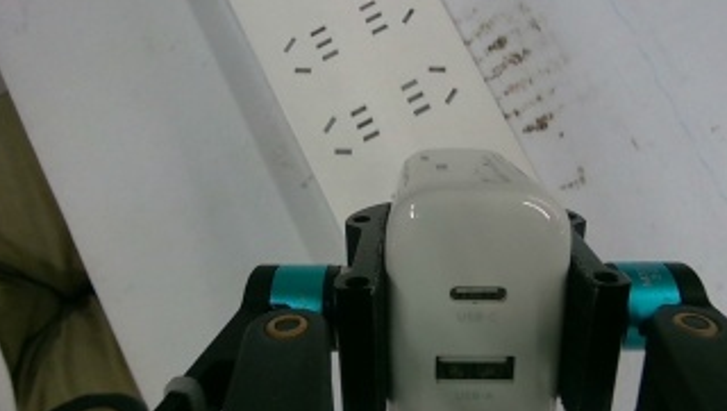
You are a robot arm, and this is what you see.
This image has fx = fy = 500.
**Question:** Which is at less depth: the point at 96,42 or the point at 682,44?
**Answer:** The point at 682,44

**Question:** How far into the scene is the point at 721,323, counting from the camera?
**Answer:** 6.6 centimeters

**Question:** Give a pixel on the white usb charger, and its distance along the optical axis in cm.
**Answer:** 473,341, 8.4 centimeters

